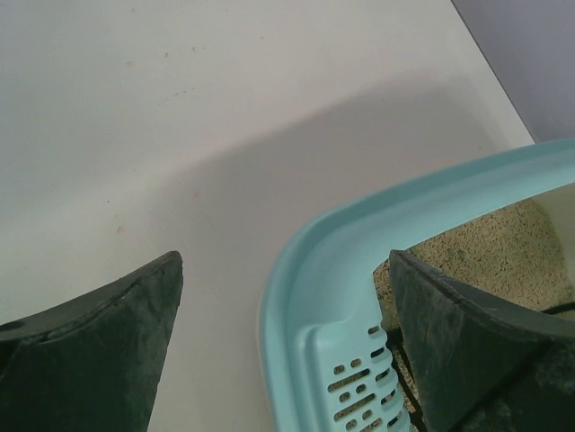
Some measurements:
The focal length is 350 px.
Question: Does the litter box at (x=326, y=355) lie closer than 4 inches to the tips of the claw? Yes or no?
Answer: Yes

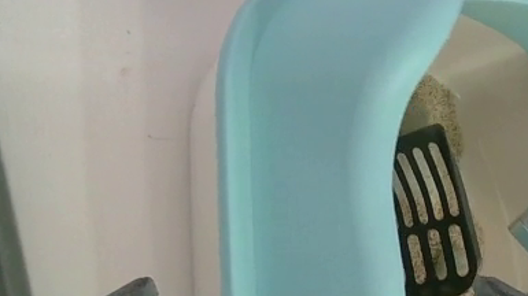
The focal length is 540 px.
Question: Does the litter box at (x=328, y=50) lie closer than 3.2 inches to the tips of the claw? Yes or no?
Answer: No

